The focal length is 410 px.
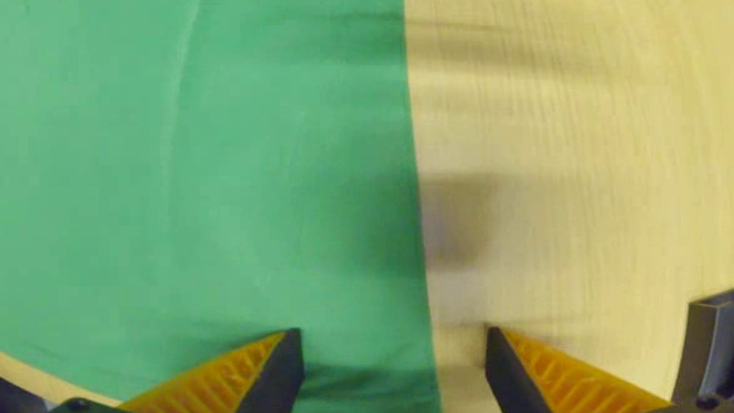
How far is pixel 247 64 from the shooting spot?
0.479ft

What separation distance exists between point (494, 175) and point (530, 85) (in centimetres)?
4.4

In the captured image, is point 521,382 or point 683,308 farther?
point 683,308

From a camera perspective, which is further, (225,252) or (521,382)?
(225,252)

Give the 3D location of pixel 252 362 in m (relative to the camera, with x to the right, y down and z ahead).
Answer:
(-0.039, 0.060, 0.124)

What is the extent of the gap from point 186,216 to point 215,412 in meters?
0.085

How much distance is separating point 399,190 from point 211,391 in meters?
0.100

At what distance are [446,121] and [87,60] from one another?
0.564ft

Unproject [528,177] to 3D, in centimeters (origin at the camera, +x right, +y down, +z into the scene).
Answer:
(6.1, -1.1, 14.2)

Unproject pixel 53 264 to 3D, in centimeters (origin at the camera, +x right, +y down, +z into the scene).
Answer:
(-14.9, 3.6, 14.6)

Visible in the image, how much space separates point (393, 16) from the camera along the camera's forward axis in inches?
5.75

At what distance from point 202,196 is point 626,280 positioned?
6.86 inches

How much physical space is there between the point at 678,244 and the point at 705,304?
3.8cm

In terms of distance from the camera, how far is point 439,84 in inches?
5.68

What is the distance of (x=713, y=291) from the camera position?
138 mm

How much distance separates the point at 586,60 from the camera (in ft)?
0.469

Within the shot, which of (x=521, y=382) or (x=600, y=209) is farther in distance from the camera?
(x=600, y=209)

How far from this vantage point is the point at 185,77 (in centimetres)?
14.6

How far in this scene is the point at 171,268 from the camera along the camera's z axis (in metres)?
0.145

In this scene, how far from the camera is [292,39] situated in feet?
0.480

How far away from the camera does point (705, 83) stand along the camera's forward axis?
141mm
